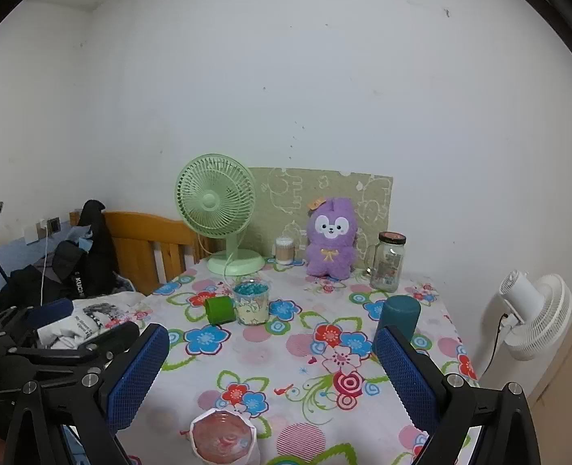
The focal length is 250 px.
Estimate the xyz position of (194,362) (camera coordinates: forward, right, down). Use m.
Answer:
(0.340, -0.146, 0.206)

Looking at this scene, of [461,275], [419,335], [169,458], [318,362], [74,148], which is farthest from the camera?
[74,148]

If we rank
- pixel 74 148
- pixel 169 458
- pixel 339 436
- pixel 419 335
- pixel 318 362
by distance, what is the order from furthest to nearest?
pixel 74 148 > pixel 419 335 > pixel 318 362 > pixel 339 436 > pixel 169 458

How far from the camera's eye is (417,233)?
676 millimetres

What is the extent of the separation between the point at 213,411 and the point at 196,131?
0.818 metres

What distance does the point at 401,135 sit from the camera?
623mm

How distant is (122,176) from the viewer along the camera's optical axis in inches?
35.16

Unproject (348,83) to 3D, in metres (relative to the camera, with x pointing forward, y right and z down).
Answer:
(0.621, 0.187, -0.437)

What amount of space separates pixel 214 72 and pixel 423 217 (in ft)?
2.665

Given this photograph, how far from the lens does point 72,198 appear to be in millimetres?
1031

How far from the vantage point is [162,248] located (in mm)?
886

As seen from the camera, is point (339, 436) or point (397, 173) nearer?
point (339, 436)

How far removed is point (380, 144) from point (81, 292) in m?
1.201

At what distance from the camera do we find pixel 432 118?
0.582 m

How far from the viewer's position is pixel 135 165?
0.866m

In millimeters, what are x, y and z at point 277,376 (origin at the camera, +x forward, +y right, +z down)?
(326, -11, 213)

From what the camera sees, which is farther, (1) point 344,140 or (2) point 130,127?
(2) point 130,127

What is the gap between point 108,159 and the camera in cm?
89.8

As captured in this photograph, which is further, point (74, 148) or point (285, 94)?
point (74, 148)

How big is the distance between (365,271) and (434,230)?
25.2 cm

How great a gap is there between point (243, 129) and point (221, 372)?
67.4 cm

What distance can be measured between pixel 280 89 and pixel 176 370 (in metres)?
0.756

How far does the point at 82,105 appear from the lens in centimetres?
87.4
